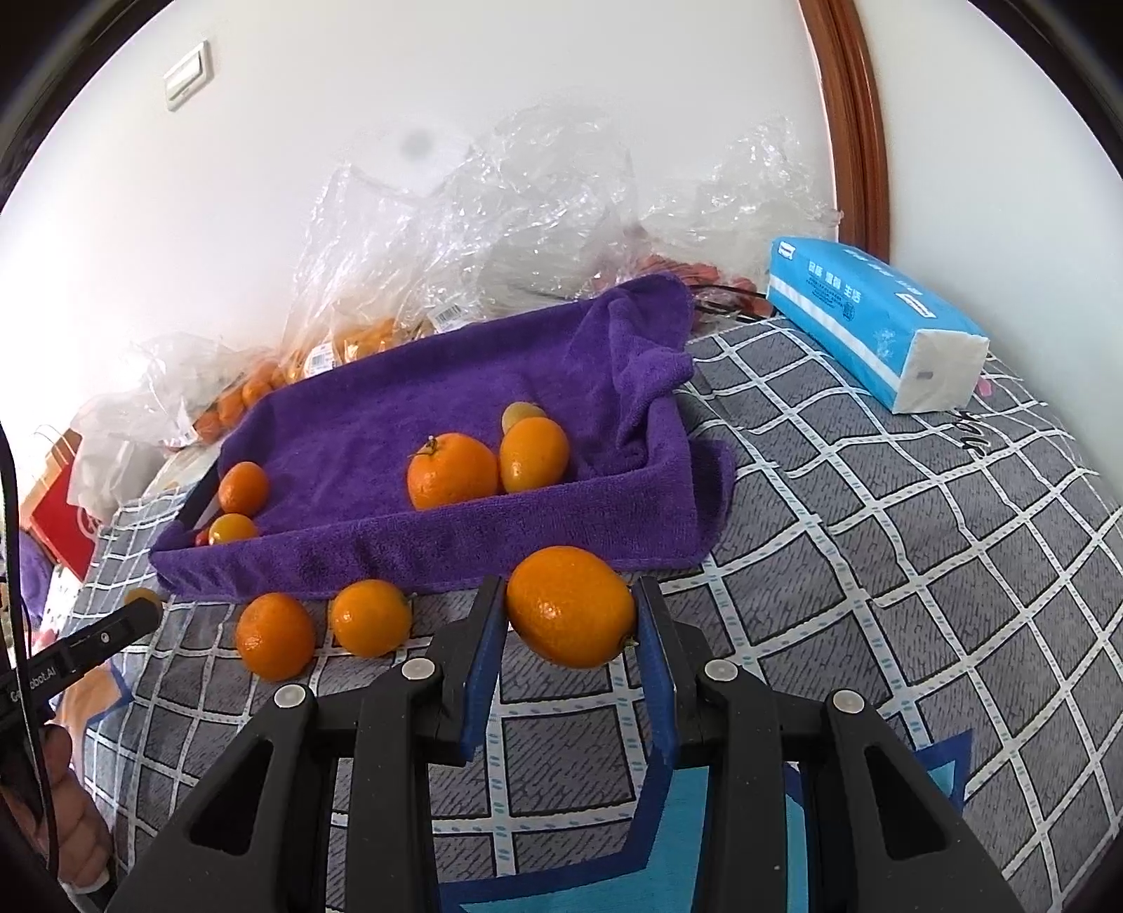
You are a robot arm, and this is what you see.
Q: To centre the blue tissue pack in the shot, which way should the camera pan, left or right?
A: right
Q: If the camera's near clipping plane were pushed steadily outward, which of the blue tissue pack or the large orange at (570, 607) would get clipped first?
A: the large orange
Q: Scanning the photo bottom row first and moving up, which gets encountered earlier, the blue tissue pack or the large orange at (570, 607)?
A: the large orange
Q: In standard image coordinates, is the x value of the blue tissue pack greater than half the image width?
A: yes
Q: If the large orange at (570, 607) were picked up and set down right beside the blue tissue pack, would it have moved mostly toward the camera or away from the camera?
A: away from the camera
